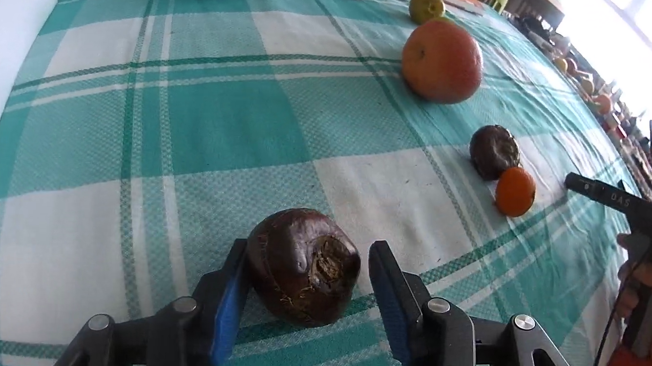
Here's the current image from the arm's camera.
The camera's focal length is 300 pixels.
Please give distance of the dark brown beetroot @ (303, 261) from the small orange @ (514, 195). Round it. 6 in
